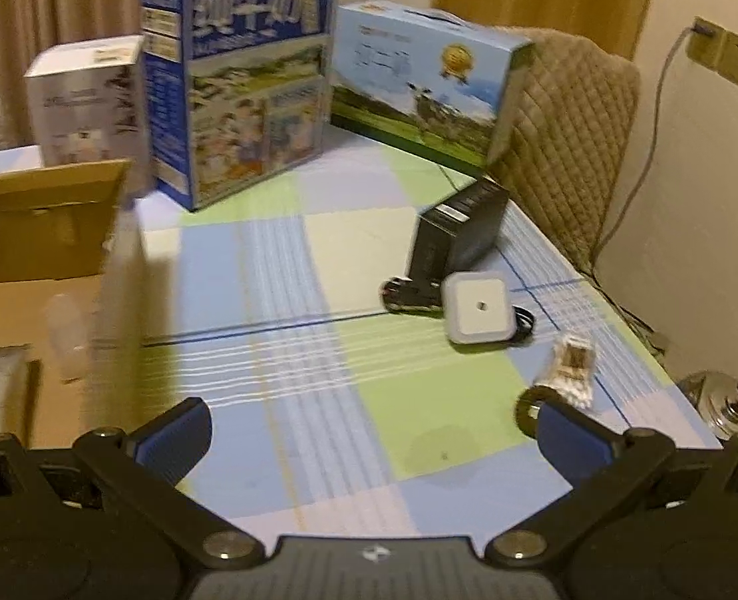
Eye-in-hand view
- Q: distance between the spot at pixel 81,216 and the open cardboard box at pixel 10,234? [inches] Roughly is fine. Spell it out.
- three inches
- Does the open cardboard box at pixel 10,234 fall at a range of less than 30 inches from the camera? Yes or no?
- yes
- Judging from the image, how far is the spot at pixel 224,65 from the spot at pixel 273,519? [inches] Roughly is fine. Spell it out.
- eighteen inches
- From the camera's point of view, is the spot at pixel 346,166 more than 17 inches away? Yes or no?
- yes
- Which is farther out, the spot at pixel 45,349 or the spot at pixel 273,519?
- the spot at pixel 45,349
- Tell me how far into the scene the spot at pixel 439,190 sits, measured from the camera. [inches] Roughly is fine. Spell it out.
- twenty-six inches
